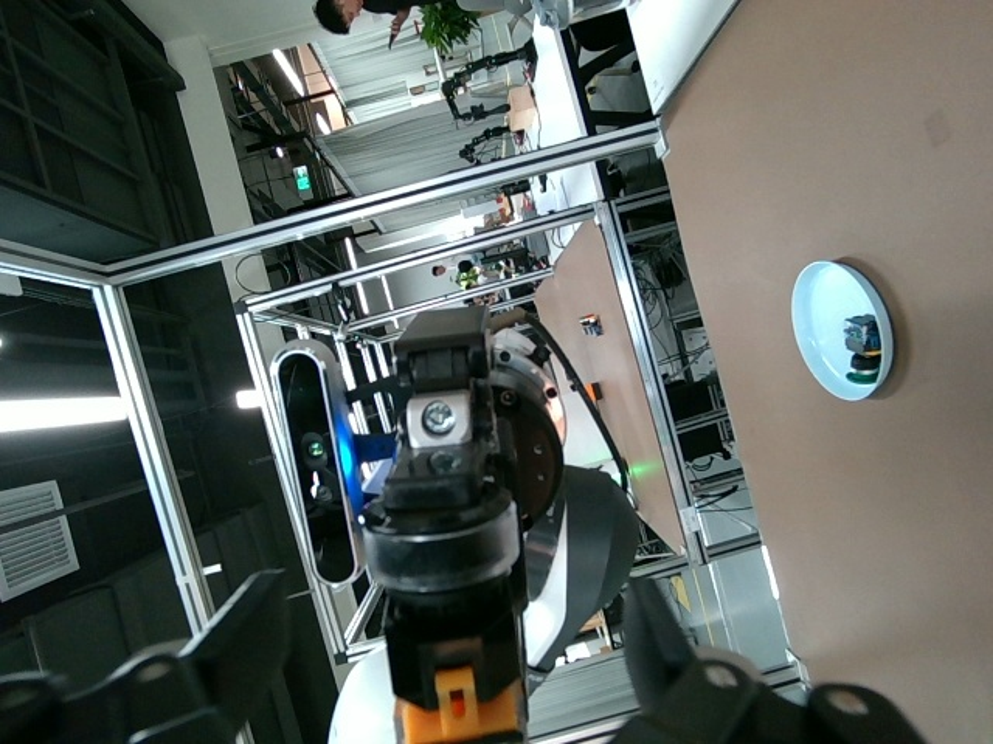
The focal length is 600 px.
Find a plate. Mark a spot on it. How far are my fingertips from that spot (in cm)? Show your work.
Where the fingertips would meet: pixel (460, 593), depth ≈ 16.4 cm
Plate: pixel (835, 303), depth ≈ 75.2 cm
Ahead = object depth − fingertip depth = 75.2 − 16.4 = 58.8 cm
Right of the fingertips ≈ 43.3 cm
Down from the fingertips ≈ -15.0 cm
Total distance = √(ahead² + right² + down²) = √(58.8² + 43.3² + (-15.0)²) = 74.5 cm
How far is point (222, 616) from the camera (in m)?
0.127
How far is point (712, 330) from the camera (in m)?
1.201
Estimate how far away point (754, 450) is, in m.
1.160
